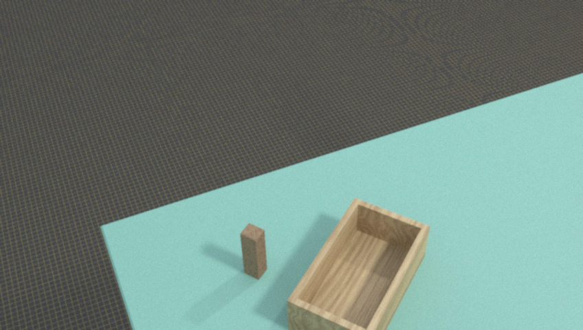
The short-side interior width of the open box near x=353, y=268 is 61 mm.
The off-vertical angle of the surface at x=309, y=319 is 0°.
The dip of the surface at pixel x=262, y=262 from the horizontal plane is 90°.
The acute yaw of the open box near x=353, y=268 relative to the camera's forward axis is 30°.
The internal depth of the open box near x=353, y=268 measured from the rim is 36 mm.
